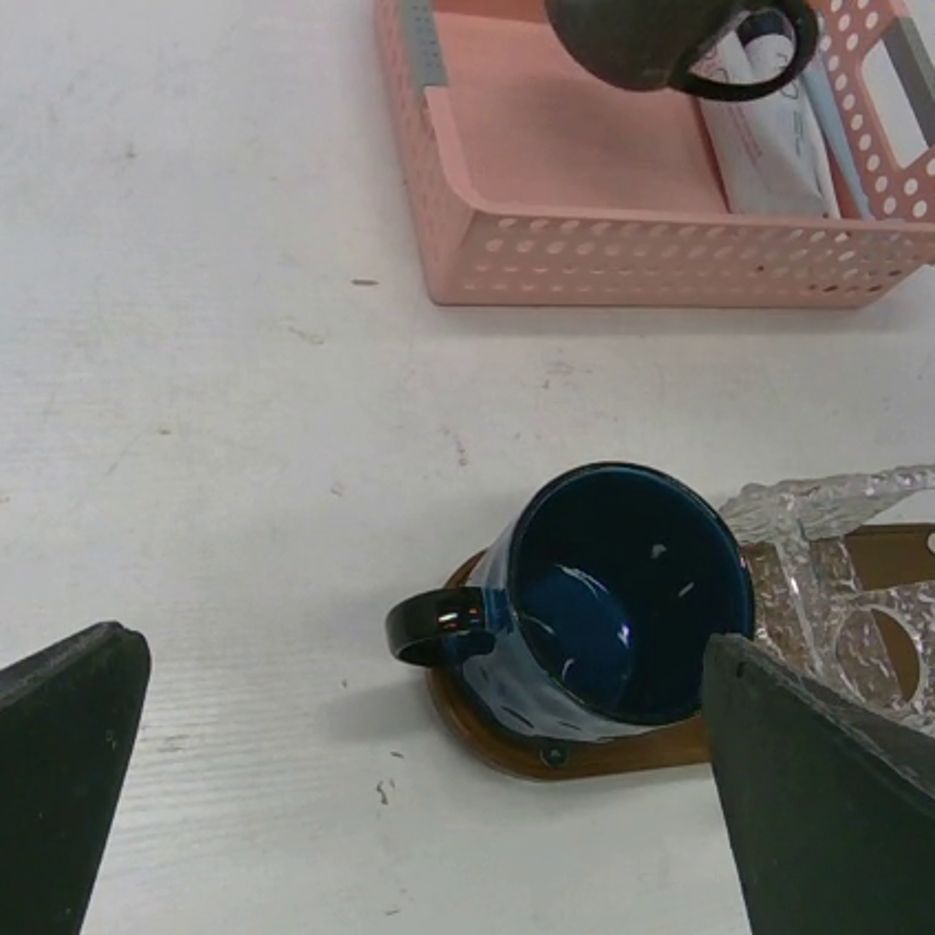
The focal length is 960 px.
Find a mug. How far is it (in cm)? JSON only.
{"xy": [596, 600], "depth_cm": 38.6}
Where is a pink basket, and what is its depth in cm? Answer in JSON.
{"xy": [563, 181], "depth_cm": 51.6}
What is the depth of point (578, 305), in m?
0.486
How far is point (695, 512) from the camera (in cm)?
32.9
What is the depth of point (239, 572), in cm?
39.2
